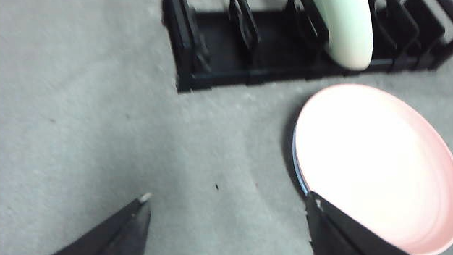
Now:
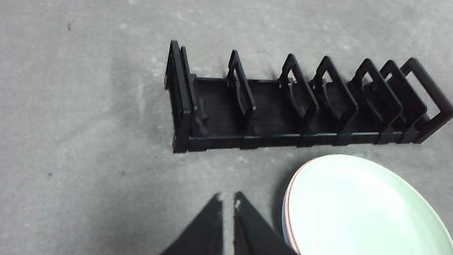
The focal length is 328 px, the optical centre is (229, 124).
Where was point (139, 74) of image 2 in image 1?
[133, 11]
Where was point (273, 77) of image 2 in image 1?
[279, 6]
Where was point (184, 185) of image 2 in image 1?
[191, 124]
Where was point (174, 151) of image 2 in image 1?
[178, 91]
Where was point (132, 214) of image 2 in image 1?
[140, 155]
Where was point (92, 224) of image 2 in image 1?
[102, 168]
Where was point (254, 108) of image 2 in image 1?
[259, 39]
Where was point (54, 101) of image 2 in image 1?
[47, 45]
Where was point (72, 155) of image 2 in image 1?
[72, 100]
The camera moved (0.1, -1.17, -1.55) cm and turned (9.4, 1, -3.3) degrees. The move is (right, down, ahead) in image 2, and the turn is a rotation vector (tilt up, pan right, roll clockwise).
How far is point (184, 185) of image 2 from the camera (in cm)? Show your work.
In image 1: (191, 124)
Lens distortion: small
Without the rotation = (191, 124) rotated by (-9.4, -1, 3.3) degrees = (183, 176)
Shift in y = 176 - 185 = -9 px, too small to triangulate
Estimated depth: about 37.6 cm
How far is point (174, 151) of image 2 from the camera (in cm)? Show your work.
In image 1: (178, 91)
Lens distortion: small
Without the rotation = (178, 91) rotated by (-9.4, -1, 3.3) degrees = (173, 142)
Shift in y = 142 - 151 = -9 px, too small to triangulate
Estimated depth: about 39.7 cm
